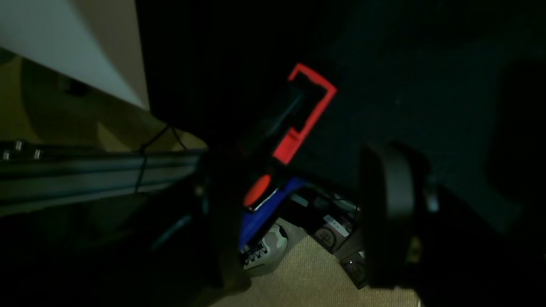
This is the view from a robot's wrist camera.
Question: Pixel [125, 80] vs pixel [393, 52]: is the first one farther from the camera? Answer yes or no.
Answer: Yes

Question: Estimate how far from the lens pixel [453, 141] is. Use a full sentence.
Answer: Pixel [453, 141] is at a depth of 6.8 in.

Question: What's the camera depth reading for pixel [363, 85]? Use a full sentence.
Answer: Along the camera's viewing axis, pixel [363, 85] is 7.6 in out.

Question: i need the depth for pixel [498, 49]
Use a full sentence.
Answer: Measured from the camera, pixel [498, 49] is 6.5 in away.

Question: Which one's further back, pixel [87, 0] or pixel [444, 176]? Use a full sentence.
Answer: Of the pair pixel [87, 0] and pixel [444, 176], the one farther out is pixel [87, 0].

Question: what is distance between pixel [125, 80] and pixel [453, 141]
Use a full sentence.
Answer: The direct distance between pixel [125, 80] and pixel [453, 141] works out to 9.1 in.

